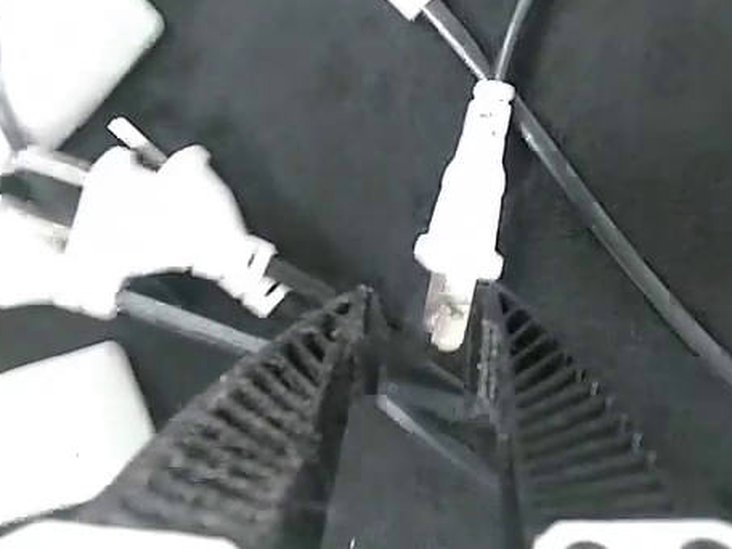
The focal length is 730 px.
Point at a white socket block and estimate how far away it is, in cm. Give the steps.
Pixel: (26, 443)
Opposite edges: (11, 371), (51, 509)
Apparent size = √((51 − 11)² + (509 − 371)²) = 144 px
Physical size ≈ 3.4 cm
Distance = focal length × physical size / apparent size = 730 × 3.4 / 144 = 17.2 cm
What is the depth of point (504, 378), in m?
0.106
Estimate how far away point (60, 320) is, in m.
0.180
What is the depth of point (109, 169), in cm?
14.7
